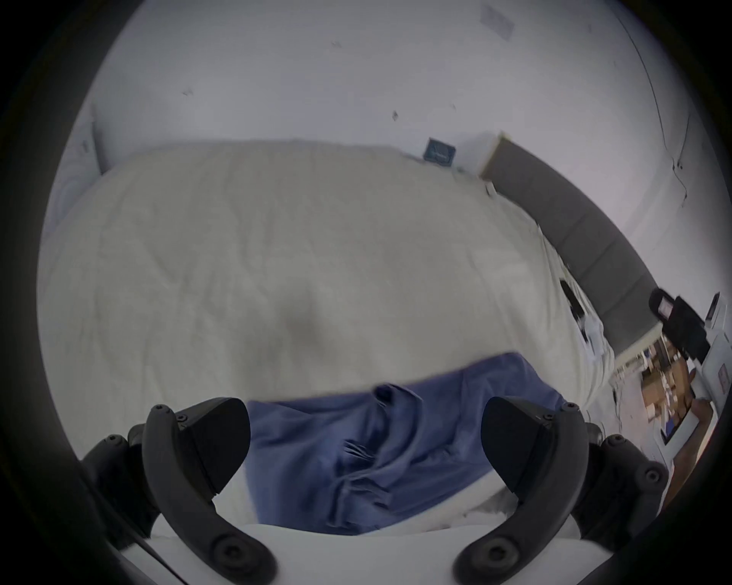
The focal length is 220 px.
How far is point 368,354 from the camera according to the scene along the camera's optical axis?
27.6 cm

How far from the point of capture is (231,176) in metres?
0.445

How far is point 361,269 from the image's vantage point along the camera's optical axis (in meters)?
0.359

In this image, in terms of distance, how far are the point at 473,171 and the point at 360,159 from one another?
2.731 feet

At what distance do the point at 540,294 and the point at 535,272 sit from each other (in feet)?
0.292

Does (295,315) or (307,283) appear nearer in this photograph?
(295,315)

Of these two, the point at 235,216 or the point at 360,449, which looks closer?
the point at 360,449

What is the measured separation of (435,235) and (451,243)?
44 mm

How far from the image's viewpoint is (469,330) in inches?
13.65

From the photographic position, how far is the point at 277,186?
1.484 ft

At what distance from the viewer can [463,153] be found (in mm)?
1006

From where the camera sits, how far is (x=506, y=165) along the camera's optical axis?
84.8 centimetres

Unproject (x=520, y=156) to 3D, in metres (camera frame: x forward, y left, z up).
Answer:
(0.759, -0.768, 0.685)

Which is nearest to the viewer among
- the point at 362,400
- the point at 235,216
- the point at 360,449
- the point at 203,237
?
the point at 360,449

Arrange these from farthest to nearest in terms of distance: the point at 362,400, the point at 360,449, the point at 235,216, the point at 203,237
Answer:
the point at 235,216
the point at 203,237
the point at 362,400
the point at 360,449

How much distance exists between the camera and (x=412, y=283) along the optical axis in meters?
0.373

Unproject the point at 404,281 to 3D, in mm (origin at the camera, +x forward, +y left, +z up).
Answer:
(371, -66, 21)

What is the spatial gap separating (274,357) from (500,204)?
3.341 feet

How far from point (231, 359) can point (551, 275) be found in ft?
2.809

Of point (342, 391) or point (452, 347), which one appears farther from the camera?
point (452, 347)

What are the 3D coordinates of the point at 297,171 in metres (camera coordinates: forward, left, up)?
(0.529, 0.195, 0.345)

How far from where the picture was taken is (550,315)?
0.442 metres

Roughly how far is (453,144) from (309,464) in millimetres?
1384
